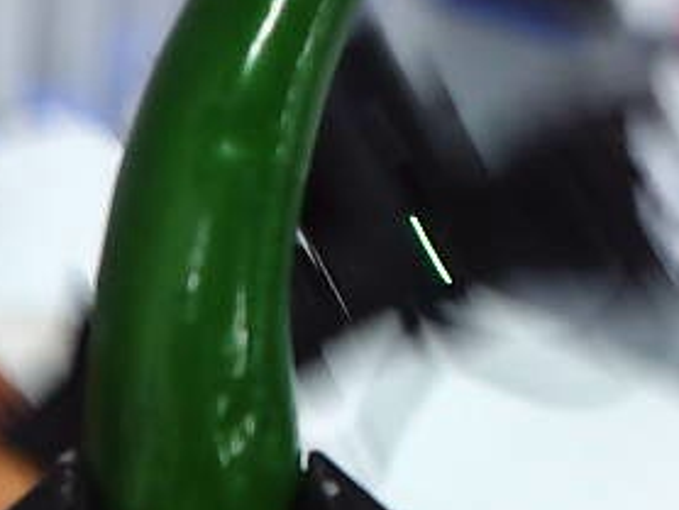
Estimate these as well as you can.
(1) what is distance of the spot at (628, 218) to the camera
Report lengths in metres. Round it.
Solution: 0.37 metres
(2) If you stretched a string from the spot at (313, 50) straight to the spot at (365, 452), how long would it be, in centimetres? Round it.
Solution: 70 centimetres
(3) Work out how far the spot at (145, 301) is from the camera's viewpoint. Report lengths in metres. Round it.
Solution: 0.11 metres
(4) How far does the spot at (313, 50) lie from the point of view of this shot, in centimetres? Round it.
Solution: 12 centimetres
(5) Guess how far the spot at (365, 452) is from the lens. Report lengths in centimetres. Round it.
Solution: 80 centimetres
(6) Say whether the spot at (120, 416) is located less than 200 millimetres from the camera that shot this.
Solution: Yes
